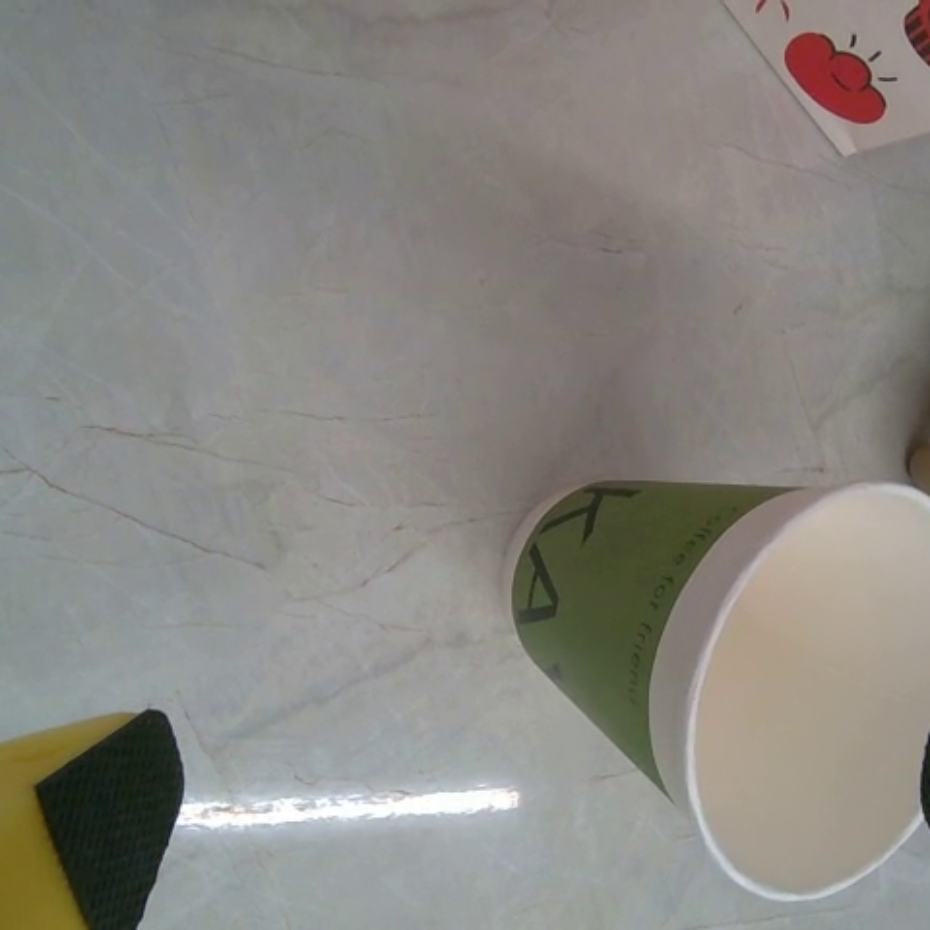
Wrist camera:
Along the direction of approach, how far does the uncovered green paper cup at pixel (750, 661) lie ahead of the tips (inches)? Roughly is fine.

Approx. 4 inches.

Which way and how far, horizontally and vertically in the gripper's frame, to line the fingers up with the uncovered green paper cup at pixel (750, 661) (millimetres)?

56 millimetres to the right, 68 millimetres down.

